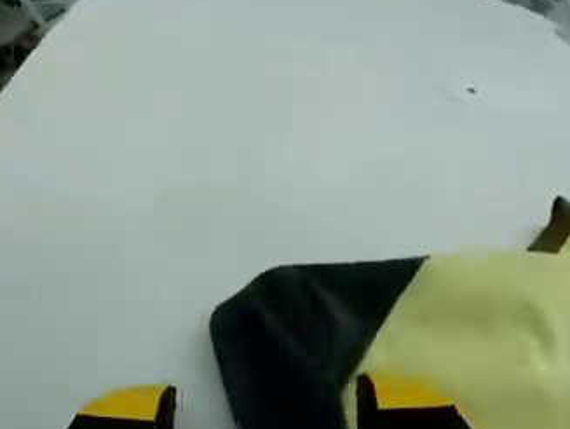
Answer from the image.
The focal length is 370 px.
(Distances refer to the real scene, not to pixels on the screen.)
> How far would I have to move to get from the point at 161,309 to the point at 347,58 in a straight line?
Roughly 306 mm.
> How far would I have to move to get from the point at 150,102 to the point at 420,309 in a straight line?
Roughly 244 mm.
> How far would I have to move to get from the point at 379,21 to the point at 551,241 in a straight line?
Roughly 376 mm.
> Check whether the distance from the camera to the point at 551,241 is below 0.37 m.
Yes.
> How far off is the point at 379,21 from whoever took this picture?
Roughly 450 mm.
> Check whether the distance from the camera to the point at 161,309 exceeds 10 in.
No.
